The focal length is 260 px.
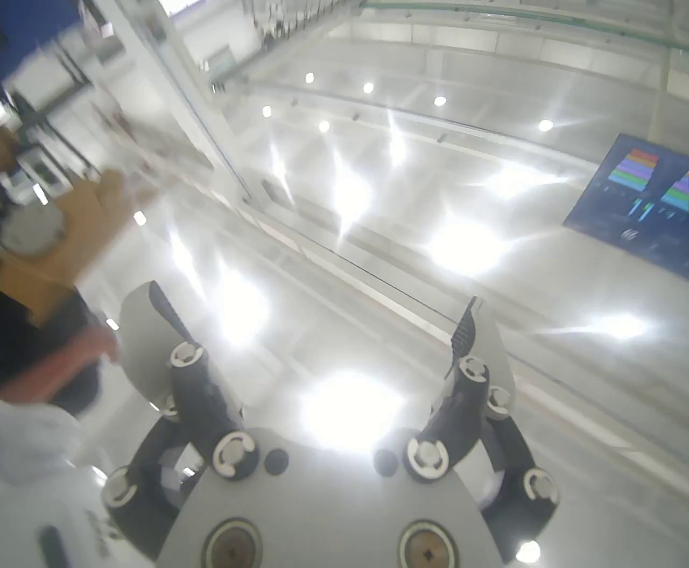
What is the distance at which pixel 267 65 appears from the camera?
5442mm

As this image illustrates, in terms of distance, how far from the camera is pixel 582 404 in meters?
3.64

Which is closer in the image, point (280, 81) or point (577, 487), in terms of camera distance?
point (577, 487)

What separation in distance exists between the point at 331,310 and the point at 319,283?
2.741 ft

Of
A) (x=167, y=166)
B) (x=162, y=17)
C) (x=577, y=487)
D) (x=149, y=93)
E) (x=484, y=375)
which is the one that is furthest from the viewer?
(x=167, y=166)

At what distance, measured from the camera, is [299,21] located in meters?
5.02

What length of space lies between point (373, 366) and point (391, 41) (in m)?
6.67

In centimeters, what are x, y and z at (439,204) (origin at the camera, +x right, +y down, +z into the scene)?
(190.1, -143.7, 464.3)

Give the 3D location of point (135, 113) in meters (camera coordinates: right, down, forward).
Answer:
(-4.825, -4.123, 5.860)

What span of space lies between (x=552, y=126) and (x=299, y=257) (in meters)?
5.40

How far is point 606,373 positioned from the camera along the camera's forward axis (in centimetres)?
366.0

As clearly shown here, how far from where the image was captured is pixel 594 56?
3.12m

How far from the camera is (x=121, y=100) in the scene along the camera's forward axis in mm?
5549

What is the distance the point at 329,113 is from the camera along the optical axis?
5443 millimetres

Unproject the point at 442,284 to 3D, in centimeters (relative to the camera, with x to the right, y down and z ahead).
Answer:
(213.3, 2.0, 507.4)

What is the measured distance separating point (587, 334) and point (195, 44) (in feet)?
28.95

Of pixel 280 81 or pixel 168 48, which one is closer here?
pixel 168 48

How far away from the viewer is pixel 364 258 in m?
5.95

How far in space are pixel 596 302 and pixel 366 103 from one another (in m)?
5.08

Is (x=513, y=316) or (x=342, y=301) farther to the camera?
(x=342, y=301)

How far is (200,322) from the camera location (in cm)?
574.8

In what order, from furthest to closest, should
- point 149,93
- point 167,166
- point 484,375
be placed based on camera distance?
1. point 167,166
2. point 149,93
3. point 484,375

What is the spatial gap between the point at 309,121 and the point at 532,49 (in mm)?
4268
